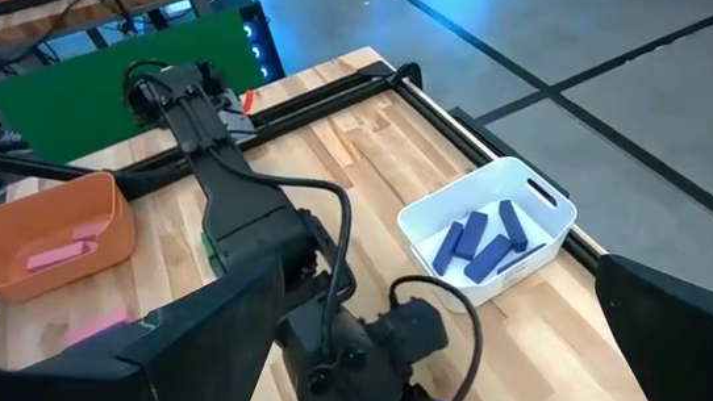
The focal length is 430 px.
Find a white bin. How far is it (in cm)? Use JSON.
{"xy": [497, 182], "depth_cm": 60.6}
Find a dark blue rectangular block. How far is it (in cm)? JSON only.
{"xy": [478, 221], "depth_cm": 60.0}
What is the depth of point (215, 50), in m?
1.58
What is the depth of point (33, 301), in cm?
60.9
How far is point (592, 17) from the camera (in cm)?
264.1
